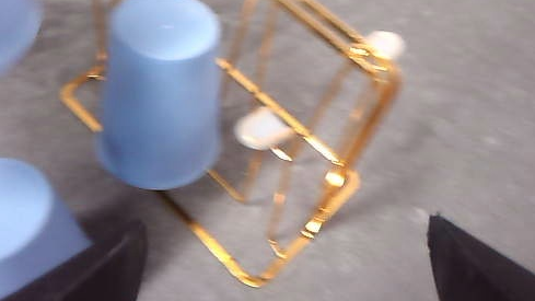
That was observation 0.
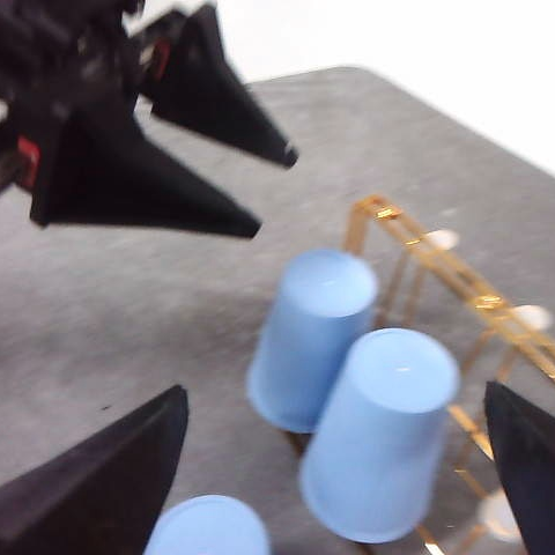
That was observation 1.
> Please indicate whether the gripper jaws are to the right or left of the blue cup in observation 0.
Right.
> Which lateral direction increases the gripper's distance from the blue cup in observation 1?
Left.
